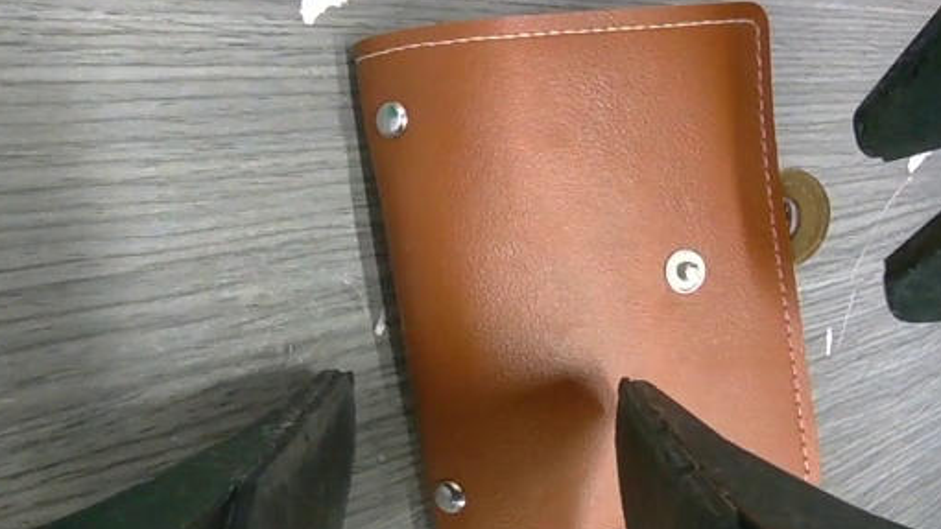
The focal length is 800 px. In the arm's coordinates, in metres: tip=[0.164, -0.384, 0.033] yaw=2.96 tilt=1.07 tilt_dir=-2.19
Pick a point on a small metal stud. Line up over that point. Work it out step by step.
Small metal stud: pixel (393, 115)
Going straight down, the gripper lands at: (473, 400)
Offset right in the picture ≈ -0.016 m
Offset up in the picture ≈ 0.052 m
Picture right, in the arm's axes = (cos(yaw), sin(yaw)) = (cos(2.96), sin(2.96)) = (-0.984, 0.181)
Picture up, in the arm's axes = (-sin(yaw), cos(yaw)) = (-0.181, -0.984)
Move = offset right × picture right + offset up × picture up = -0.016 × (-0.984, 0.181) + 0.052 × (-0.181, -0.984) = (0.006, -0.054) m
New position = tip + move = (0.164, -0.384) + (0.006, -0.054) = (0.170, -0.438) m
Length of the move = √(0.006² + (-0.054)²) = 0.054 m
Already lined up (within 0.02 m)? 0.054 ≥ 0.02, so no
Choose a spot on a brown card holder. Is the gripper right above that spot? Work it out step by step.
Brown card holder: pixel (572, 135)
Going straight down, the gripper lands at: (473, 400)
Offset right in the picture ≈ 0.013 m
Offset up in the picture ≈ 0.050 m
Picture right, in the arm's axes = (cos(yaw), sin(yaw)) = (cos(2.96), sin(2.96)) = (-0.984, 0.181)
Picture up, in the arm's axes = (-sin(yaw), cos(yaw)) = (-0.181, -0.984)
Move = offset right × picture right + offset up × picture up = 0.013 × (-0.984, 0.181) + 0.050 × (-0.181, -0.984) = (-0.022, -0.047) m
New position = tip + move = (0.164, -0.384) + (-0.022, -0.047) = (0.142, -0.431) m
Length of the move = √((-0.022)² + (-0.047)²) = 0.052 m
Lined up (within 0.02 m)? 0.052 ≥ 0.02, so no
